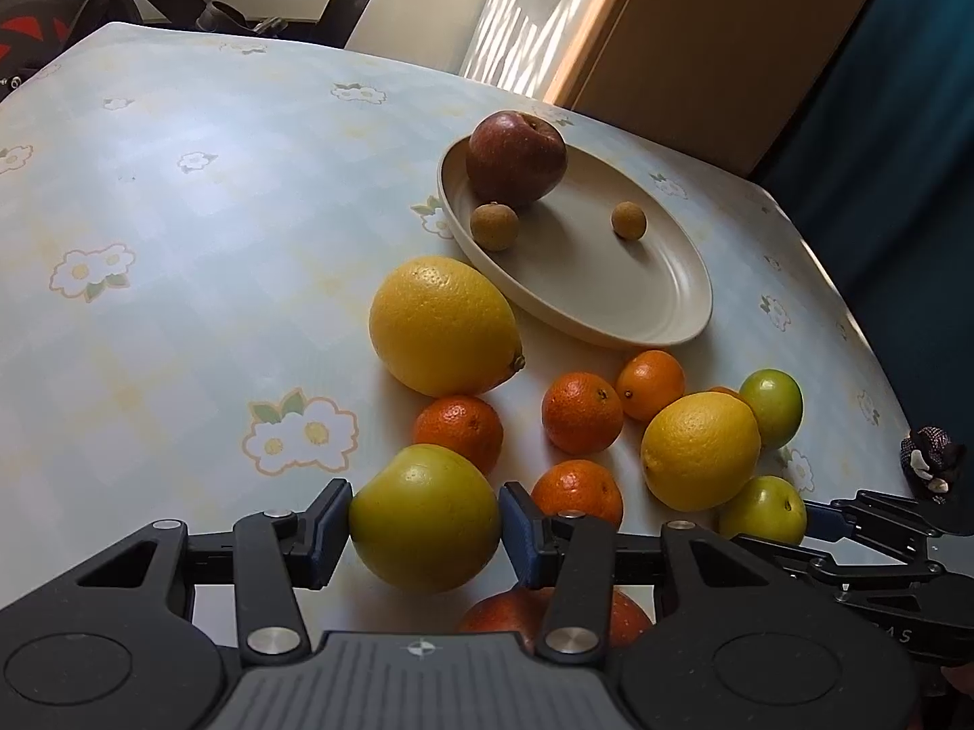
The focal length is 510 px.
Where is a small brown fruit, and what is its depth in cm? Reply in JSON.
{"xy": [494, 223], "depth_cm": 27.0}
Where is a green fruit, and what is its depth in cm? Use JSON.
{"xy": [426, 520], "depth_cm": 12.8}
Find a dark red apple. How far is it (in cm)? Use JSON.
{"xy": [517, 156], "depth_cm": 27.6}
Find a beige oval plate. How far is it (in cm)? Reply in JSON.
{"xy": [607, 290], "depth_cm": 29.9}
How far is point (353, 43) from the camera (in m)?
0.956
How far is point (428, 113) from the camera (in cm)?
37.9
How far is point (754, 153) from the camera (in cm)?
55.6
